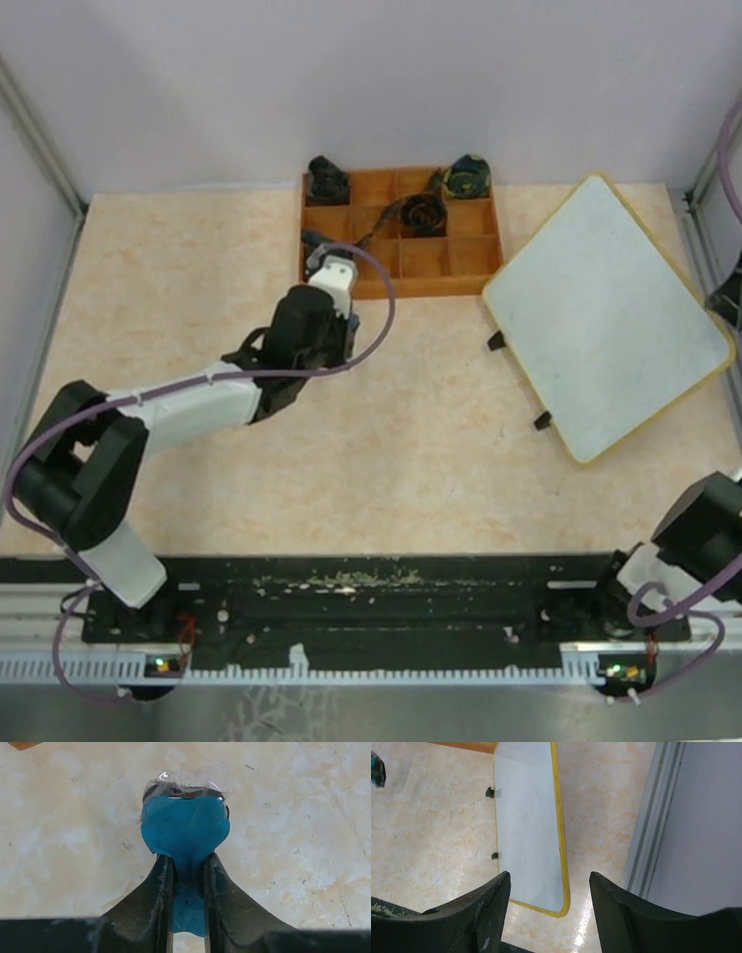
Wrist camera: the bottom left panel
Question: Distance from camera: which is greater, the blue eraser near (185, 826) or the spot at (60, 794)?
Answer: the spot at (60, 794)

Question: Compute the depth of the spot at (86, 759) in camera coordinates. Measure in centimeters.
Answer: 24.5 centimeters

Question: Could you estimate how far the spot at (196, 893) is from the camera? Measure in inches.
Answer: 5.5 inches

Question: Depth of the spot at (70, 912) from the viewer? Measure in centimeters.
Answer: 23.5 centimeters

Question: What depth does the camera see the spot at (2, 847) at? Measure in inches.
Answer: 9.4 inches

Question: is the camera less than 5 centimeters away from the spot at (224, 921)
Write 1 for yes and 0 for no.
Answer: 0

